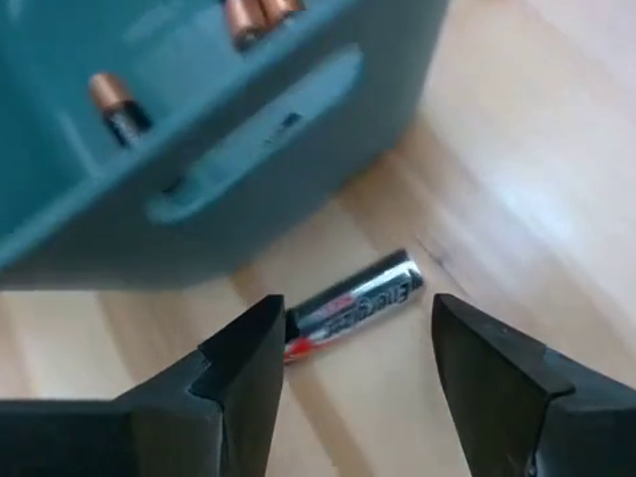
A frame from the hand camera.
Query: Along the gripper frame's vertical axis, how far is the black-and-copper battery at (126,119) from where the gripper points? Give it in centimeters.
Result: 4 centimeters up
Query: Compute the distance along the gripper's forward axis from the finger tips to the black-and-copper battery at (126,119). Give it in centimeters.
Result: Around 6 centimeters
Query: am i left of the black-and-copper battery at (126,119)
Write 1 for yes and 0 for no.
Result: 0
